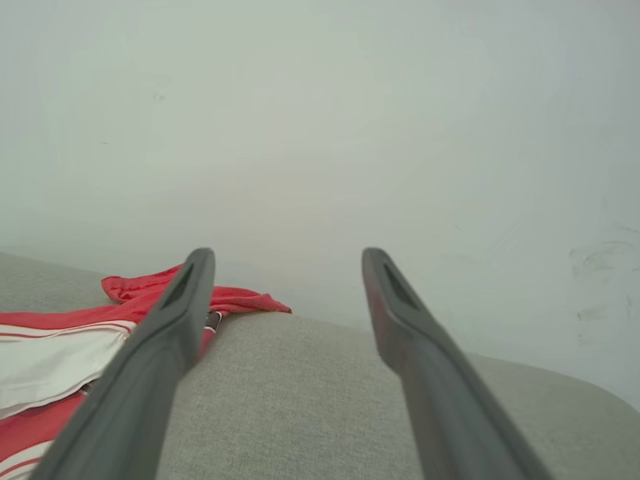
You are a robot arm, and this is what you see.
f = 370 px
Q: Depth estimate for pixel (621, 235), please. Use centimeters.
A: Depth: 58.9 centimeters.
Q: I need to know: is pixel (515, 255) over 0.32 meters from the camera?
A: yes
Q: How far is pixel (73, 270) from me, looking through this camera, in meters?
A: It's roughly 0.506 meters from the lens.
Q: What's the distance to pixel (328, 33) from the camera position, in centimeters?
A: Approximately 54.5 centimeters.
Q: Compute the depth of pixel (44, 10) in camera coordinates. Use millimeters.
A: About 570 millimeters.
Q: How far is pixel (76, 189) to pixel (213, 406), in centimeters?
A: Straight line: 57.2 centimeters.
